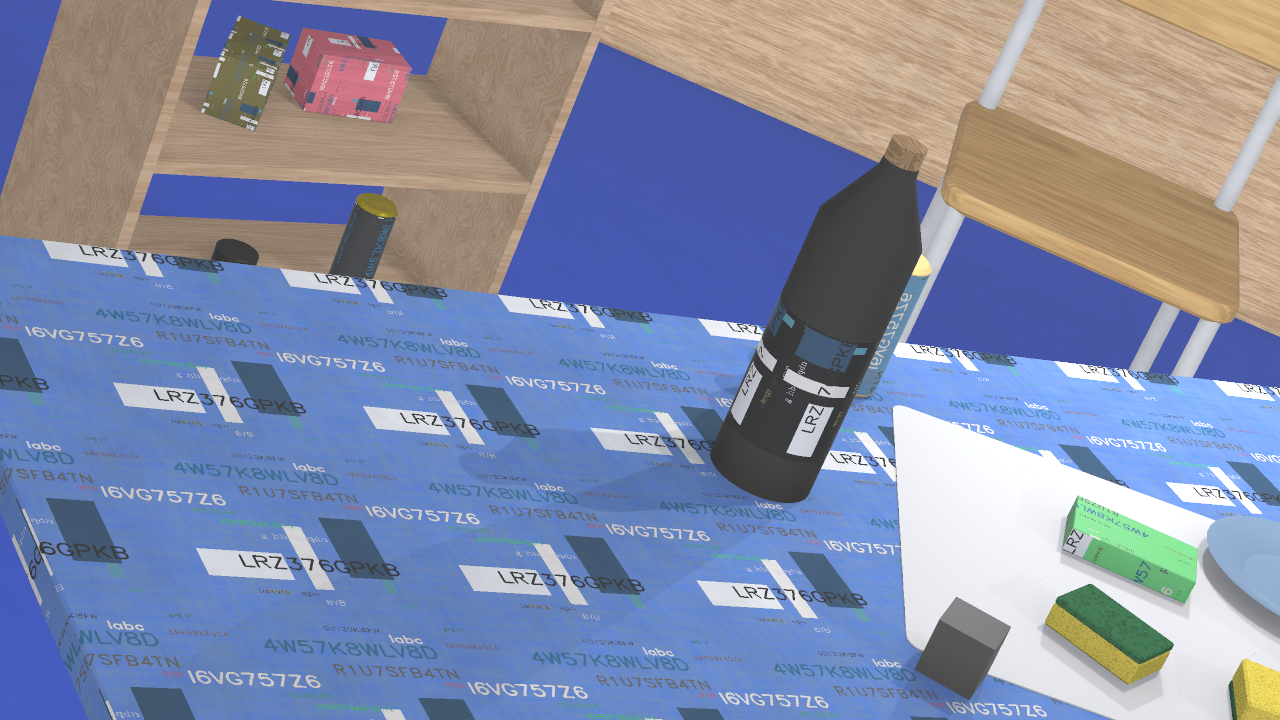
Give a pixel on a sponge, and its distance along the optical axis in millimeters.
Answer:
(1109,633), 2408 millimeters

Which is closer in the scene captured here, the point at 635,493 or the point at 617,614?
the point at 617,614

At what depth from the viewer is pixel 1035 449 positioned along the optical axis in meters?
2.729

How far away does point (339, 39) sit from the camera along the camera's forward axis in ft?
11.817

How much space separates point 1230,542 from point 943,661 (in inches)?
19.45

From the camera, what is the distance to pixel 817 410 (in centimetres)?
241.6

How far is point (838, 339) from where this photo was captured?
2.386m

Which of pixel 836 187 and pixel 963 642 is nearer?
pixel 963 642

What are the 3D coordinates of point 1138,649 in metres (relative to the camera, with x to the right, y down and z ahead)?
(0.394, 0.229, 2.402)

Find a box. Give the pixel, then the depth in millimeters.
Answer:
[1131, 549], 2565 millimeters

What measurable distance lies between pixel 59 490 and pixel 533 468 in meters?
0.418

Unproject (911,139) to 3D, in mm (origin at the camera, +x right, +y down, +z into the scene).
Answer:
(211, -172, 2368)

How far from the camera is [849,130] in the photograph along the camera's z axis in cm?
546.9

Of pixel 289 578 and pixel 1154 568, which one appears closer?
pixel 289 578

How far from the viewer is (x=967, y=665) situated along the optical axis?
2.281m

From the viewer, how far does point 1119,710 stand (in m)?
2.363

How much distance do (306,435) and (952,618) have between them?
503mm

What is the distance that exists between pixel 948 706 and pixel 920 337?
8.608 ft

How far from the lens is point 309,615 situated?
2.057 meters
